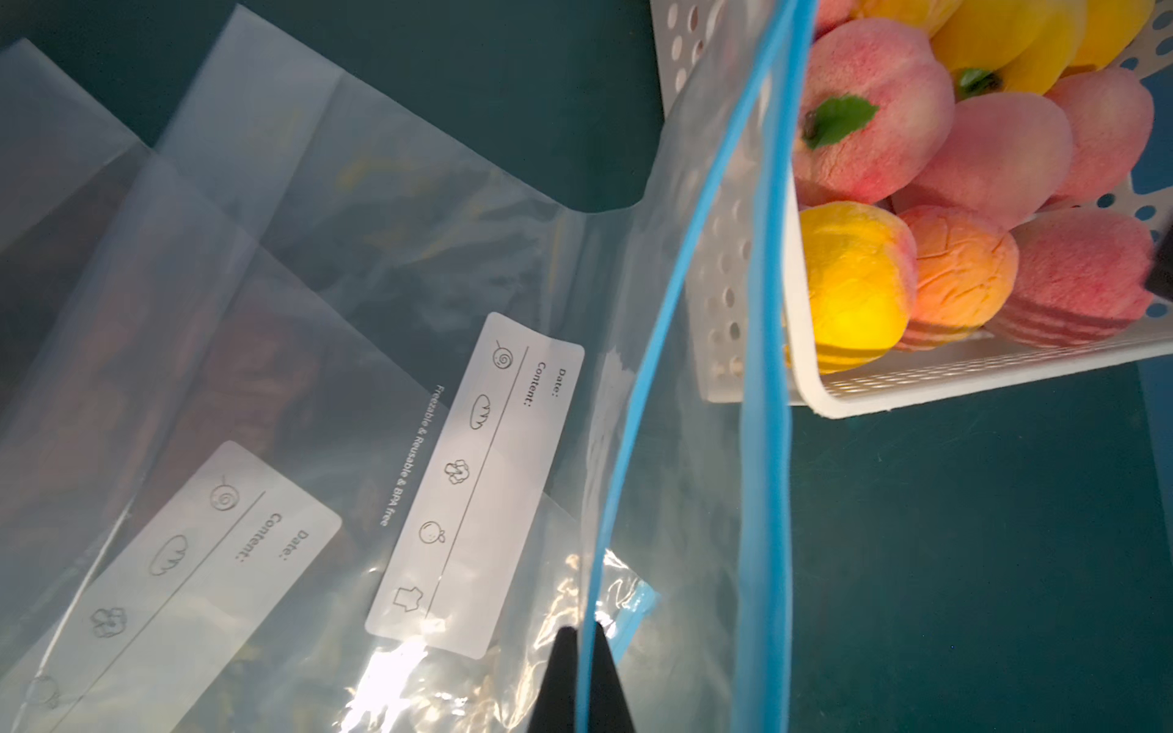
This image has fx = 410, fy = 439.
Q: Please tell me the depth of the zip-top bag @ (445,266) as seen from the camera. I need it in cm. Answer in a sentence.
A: The distance between the lens and the zip-top bag @ (445,266) is 18.2 centimeters.
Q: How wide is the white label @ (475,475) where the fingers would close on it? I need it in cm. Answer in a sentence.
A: The real width of the white label @ (475,475) is roughly 5.2 centimeters.
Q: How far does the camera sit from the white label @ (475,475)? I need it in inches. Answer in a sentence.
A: From the viewpoint of this photo, the white label @ (475,475) is 7.2 inches away.
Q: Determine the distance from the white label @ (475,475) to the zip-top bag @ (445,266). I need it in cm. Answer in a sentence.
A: The zip-top bag @ (445,266) lies at a distance from the white label @ (475,475) of about 8.8 centimeters.
